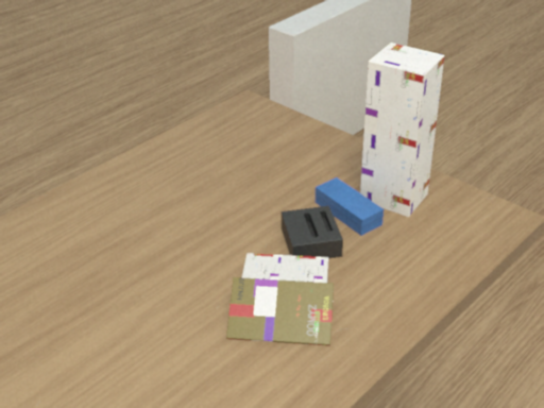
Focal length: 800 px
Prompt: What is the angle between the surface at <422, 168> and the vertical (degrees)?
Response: 0

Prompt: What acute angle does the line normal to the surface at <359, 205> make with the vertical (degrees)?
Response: 0

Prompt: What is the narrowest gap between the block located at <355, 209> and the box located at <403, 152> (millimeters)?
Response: 14

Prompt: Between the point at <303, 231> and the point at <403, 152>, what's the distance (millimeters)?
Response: 161

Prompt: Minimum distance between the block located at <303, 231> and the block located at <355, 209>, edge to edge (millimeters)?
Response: 14

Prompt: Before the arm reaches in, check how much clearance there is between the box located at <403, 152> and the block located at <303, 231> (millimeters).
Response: 66

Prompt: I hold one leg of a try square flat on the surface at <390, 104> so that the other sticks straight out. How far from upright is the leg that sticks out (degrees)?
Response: 90

